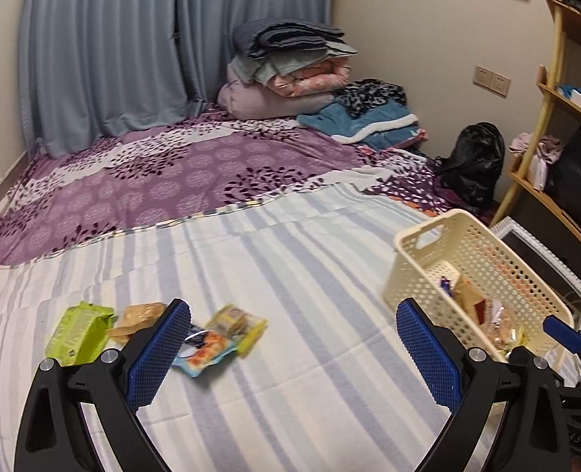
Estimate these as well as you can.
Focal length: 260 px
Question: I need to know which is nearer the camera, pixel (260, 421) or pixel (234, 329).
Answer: pixel (260, 421)

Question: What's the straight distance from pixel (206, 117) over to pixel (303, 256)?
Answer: roughly 1.10 m

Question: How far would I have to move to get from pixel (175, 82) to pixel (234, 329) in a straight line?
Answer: roughly 1.25 m

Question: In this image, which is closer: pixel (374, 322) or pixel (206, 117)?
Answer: pixel (374, 322)

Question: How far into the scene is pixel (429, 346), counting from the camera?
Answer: roughly 0.08 m

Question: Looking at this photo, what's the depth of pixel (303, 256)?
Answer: roughly 0.43 m

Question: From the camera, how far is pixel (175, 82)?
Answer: roughly 1.03 m

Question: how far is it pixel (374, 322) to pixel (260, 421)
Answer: roughly 0.19 m

